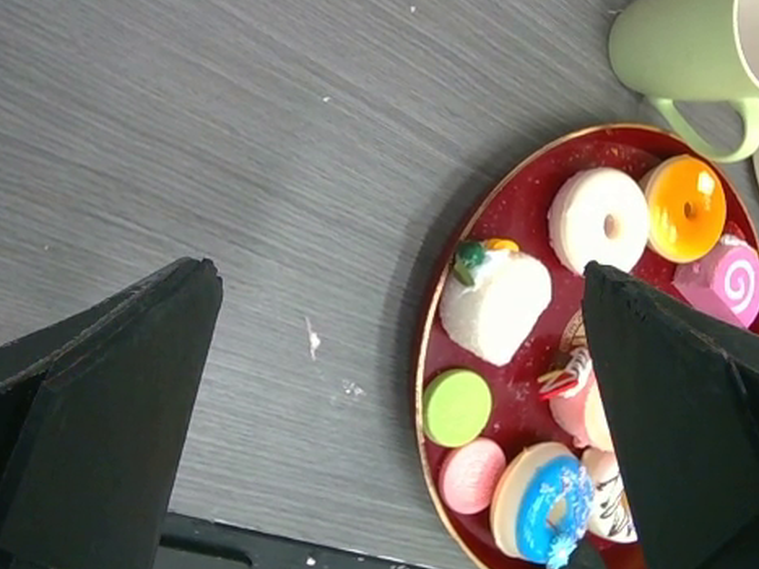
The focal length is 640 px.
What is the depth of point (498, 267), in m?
0.333
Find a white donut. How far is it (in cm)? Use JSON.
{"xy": [598, 210], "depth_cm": 37.7}
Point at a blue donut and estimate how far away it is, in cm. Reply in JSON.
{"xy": [545, 543], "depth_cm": 36.0}
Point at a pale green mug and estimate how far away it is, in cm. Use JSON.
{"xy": [732, 31], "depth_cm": 32.9}
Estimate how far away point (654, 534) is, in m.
0.108
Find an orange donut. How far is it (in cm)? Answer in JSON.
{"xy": [681, 186], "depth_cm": 41.1}
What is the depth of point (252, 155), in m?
0.314
